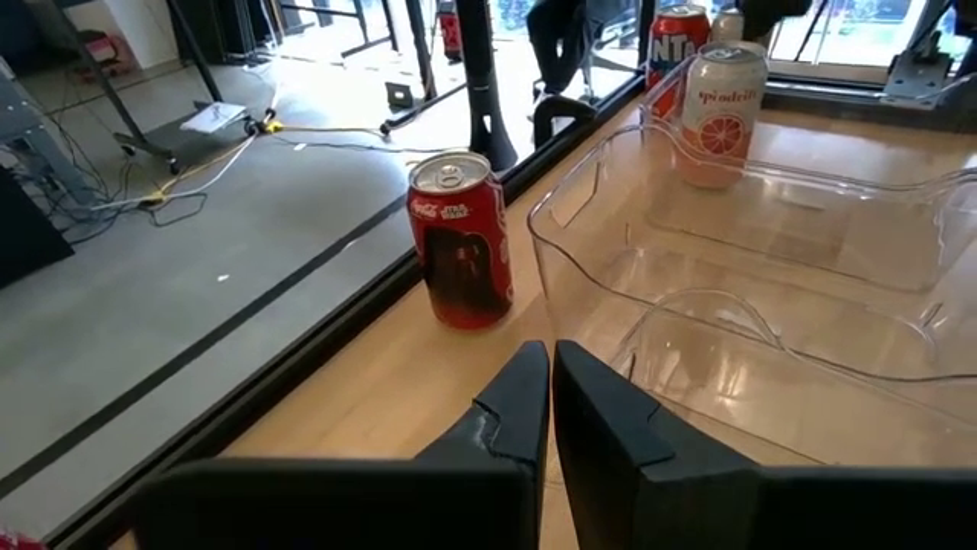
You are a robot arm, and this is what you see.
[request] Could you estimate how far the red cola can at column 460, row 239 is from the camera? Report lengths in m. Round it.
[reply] Its depth is about 0.32 metres.
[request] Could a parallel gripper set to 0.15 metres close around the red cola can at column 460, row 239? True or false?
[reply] True.
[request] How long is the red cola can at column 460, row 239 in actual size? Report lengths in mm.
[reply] Around 128 millimetres long.
